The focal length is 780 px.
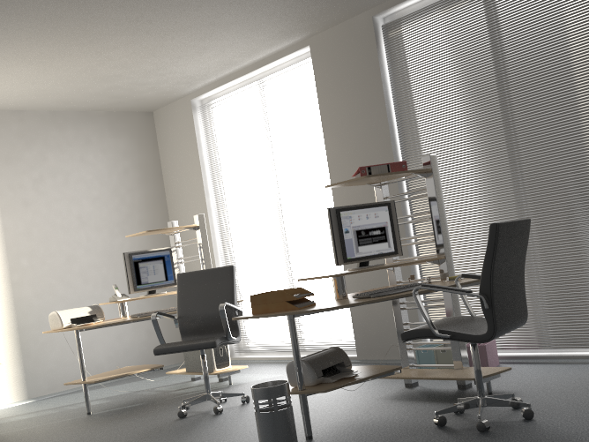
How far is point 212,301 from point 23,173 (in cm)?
325

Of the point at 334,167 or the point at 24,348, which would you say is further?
the point at 24,348

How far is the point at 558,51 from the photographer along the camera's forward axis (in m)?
5.41

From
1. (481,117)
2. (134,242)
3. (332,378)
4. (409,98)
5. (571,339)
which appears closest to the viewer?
(332,378)

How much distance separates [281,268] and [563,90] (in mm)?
3457

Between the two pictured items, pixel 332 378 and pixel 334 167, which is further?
pixel 334 167

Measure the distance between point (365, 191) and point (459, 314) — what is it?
6.38 feet

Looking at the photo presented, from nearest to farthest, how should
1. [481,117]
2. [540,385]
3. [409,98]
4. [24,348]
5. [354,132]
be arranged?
[540,385], [481,117], [409,98], [354,132], [24,348]

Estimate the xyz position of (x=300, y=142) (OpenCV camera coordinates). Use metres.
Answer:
(0.06, -0.77, 7.68)

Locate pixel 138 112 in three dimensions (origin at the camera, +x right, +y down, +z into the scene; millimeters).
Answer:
(-1808, -1259, 9193)

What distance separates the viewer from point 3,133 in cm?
814

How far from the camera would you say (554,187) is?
18.1ft

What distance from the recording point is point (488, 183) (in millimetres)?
5928

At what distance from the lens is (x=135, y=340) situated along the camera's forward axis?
8752mm

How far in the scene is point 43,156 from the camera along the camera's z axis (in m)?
8.37

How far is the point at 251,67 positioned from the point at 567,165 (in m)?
3.56

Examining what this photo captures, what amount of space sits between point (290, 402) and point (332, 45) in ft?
12.4

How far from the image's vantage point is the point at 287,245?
775 cm

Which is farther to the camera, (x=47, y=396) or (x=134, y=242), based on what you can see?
(x=134, y=242)

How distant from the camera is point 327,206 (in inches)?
286

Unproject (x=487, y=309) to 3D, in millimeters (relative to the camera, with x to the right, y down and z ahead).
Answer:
(973, 446, 3915)

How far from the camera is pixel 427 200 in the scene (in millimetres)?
6394

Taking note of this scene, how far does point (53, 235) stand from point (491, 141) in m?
4.77
